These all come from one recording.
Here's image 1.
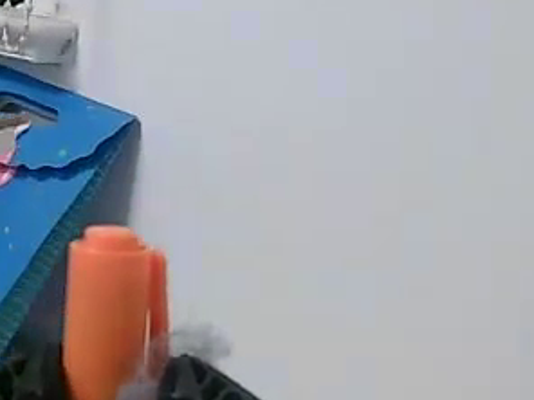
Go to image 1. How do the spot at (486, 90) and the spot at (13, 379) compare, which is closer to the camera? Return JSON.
{"result": "spot at (13, 379)"}
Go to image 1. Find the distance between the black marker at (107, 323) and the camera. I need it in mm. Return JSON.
{"result_mm": 120}
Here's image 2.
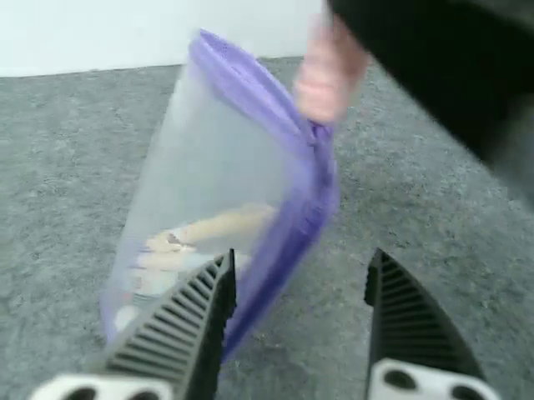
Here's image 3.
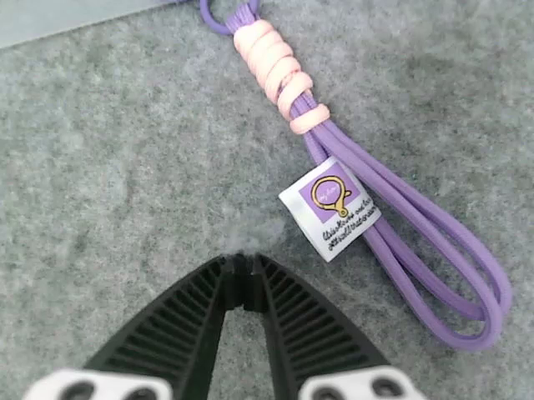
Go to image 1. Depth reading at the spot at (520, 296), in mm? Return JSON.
{"result_mm": 438}
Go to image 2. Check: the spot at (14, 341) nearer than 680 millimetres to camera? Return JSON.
{"result": true}
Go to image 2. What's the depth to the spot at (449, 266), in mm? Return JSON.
{"result_mm": 362}
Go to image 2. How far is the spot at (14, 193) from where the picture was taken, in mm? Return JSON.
{"result_mm": 344}
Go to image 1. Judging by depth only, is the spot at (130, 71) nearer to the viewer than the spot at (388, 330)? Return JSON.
{"result": false}
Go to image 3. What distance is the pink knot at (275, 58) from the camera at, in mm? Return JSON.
{"result_mm": 137}
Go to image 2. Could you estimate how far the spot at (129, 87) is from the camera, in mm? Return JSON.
{"result_mm": 445}
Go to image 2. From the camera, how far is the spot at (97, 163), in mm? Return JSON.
{"result_mm": 376}
